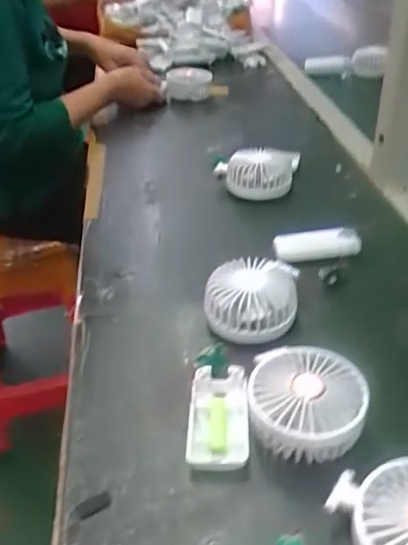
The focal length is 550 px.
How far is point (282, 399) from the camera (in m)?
0.40
